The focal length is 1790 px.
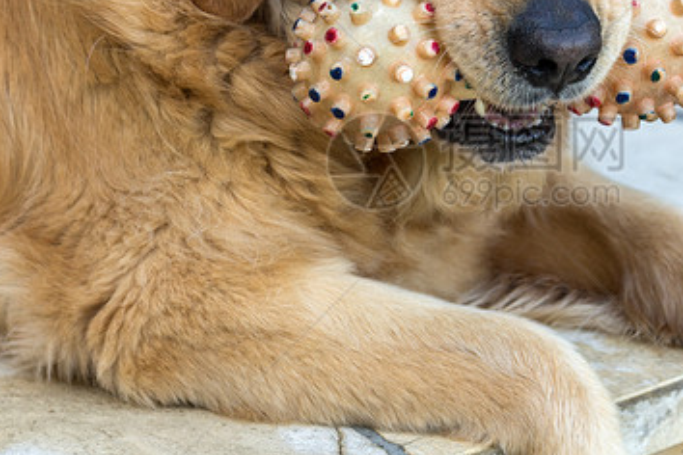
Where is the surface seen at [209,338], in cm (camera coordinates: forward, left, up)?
(252, 18, -15)

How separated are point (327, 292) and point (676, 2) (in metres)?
0.65

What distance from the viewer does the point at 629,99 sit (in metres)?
2.54

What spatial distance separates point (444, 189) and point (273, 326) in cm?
40

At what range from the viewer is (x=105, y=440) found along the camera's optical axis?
248 centimetres

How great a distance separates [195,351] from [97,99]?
40 cm

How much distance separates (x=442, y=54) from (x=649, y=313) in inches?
23.4

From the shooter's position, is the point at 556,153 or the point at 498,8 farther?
the point at 556,153

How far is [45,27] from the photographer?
2.66 meters

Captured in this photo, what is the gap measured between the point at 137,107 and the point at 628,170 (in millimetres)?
1165

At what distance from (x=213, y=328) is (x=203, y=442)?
0.53 ft

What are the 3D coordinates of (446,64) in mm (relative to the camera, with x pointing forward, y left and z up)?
(2431, -143, 222)

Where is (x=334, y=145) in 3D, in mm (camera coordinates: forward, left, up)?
(2648, 10, 121)

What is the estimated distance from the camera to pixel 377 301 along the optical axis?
2.54 m

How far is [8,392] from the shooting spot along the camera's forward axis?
2.64m

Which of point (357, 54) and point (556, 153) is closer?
point (357, 54)

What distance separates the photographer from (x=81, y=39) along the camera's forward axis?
2639 mm

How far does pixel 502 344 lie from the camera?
245 cm

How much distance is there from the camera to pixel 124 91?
2.62m

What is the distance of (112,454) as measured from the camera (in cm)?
244
